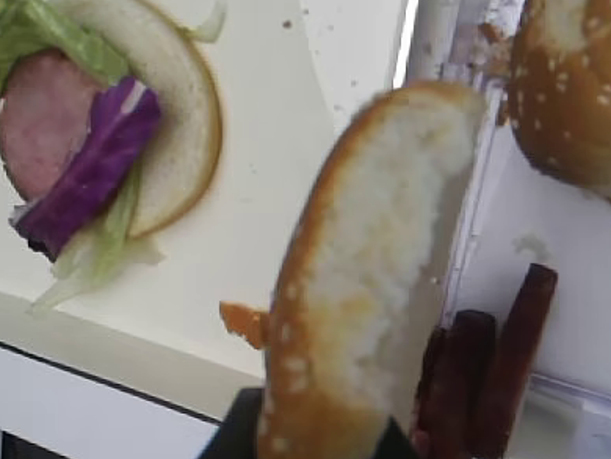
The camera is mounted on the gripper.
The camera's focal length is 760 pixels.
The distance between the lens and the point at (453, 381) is 8.3 inches.
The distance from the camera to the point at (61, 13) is 10.1 inches.
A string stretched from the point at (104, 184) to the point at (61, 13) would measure 2.3 inches.
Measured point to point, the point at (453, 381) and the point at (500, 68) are 3.8 inches apart.
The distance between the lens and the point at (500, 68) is 9.3 inches.
